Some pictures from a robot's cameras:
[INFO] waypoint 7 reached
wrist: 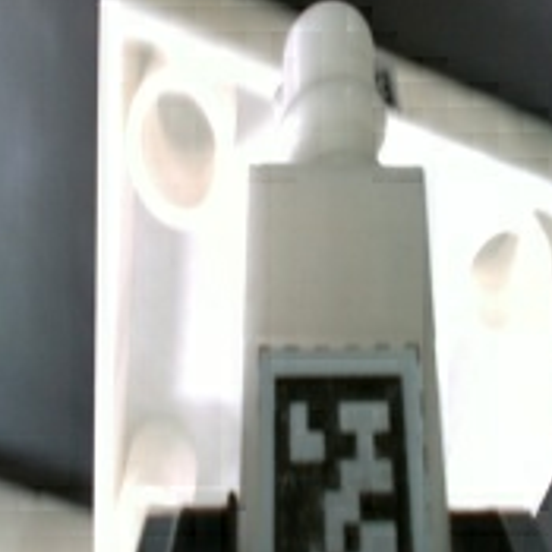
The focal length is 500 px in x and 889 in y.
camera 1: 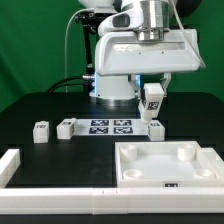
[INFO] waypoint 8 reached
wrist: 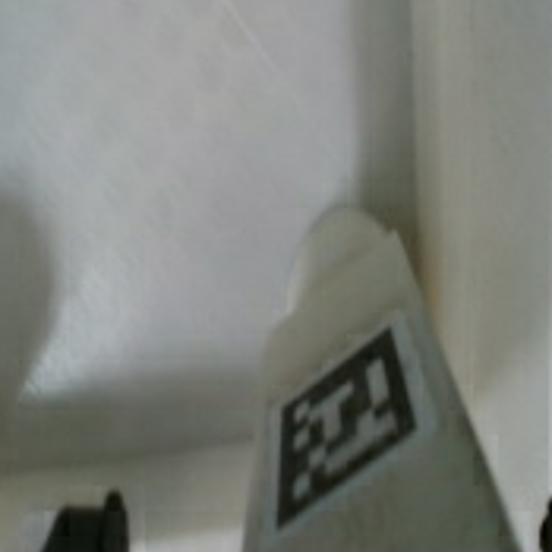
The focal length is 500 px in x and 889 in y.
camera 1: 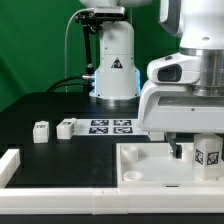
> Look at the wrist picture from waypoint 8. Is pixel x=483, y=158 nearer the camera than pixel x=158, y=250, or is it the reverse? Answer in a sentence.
Of pixel x=483, y=158 and pixel x=158, y=250, nearest the camera position is pixel x=483, y=158.
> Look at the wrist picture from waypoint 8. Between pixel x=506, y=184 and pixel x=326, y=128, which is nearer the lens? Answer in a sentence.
Of pixel x=326, y=128 and pixel x=506, y=184, the shallower in depth is pixel x=506, y=184.
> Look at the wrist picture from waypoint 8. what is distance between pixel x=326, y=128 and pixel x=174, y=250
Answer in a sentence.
From pixel x=326, y=128 to pixel x=174, y=250 it is 4.3 centimetres.
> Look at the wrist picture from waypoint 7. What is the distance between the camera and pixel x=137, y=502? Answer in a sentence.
Pixel x=137, y=502 lies at roughly 23.3 centimetres from the camera.
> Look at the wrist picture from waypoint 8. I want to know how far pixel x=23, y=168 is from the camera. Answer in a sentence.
Pixel x=23, y=168 sits 13.1 centimetres from the camera.
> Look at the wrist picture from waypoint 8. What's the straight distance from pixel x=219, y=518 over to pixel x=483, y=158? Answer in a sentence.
The real-world distance between pixel x=219, y=518 and pixel x=483, y=158 is approximately 7.7 centimetres.
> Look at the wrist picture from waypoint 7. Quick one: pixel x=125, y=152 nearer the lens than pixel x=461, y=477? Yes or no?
yes
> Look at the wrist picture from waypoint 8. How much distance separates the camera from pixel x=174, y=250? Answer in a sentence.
The camera's distance to pixel x=174, y=250 comes out to 13.2 centimetres.
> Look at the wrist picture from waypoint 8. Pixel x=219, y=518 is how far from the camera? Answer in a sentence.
The camera is separated from pixel x=219, y=518 by 12.3 centimetres.
